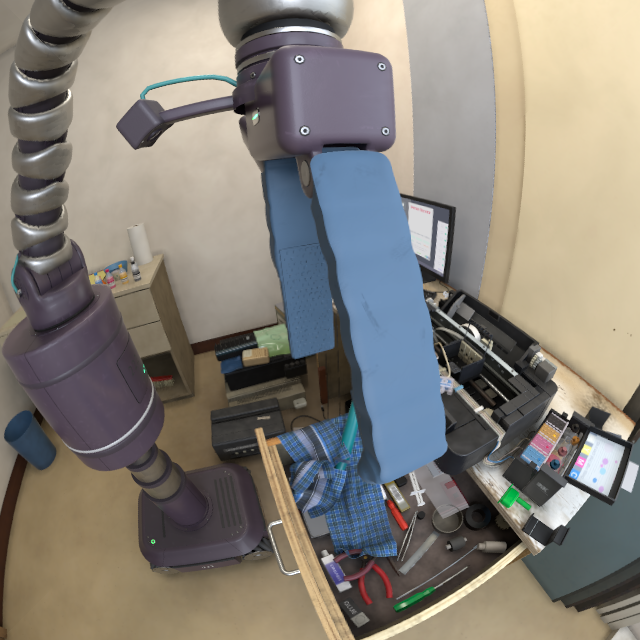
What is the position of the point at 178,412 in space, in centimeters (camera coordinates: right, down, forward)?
(-84.9, 55.5, 156.3)

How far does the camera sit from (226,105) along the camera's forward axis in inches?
5.06

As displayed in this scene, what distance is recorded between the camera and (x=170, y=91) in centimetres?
116.8

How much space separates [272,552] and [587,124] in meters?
1.643

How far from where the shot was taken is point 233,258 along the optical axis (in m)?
1.827

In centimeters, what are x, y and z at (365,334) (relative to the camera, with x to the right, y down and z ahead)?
(1.6, 0.5, 10.0)

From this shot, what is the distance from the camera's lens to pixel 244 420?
4.333 ft

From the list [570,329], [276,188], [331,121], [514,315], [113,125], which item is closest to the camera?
[331,121]

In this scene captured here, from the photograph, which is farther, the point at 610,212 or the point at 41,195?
the point at 610,212

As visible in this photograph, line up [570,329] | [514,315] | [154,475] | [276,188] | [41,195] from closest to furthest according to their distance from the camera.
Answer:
[276,188] < [41,195] < [570,329] < [154,475] < [514,315]

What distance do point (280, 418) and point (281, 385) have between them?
10.49 inches

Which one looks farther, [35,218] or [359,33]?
[359,33]

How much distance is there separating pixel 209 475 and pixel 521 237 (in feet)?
4.575

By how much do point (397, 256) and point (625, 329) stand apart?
30.94 inches

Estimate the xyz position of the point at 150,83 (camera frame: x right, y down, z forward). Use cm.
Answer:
(-97.1, -135.5, 109.3)

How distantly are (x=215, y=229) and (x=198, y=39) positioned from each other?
4.110 ft

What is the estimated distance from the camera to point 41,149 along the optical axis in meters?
0.234

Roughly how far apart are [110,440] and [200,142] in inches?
63.36

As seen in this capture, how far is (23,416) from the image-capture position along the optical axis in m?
1.096

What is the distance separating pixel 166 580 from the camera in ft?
2.404

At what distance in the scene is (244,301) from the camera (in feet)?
6.564

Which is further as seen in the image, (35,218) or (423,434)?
(35,218)

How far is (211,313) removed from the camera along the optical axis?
1.952 m
